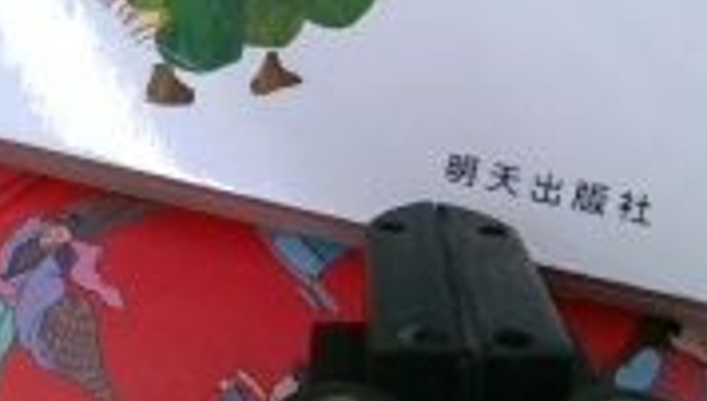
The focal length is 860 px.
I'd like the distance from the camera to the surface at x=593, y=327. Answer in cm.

11.0 cm

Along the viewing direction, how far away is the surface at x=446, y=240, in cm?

8.7 cm

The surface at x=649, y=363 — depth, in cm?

10.9 cm

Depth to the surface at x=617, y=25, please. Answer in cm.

9.8 cm

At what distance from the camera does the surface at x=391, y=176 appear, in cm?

9.5 cm

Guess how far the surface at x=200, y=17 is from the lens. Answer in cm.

10.3 cm

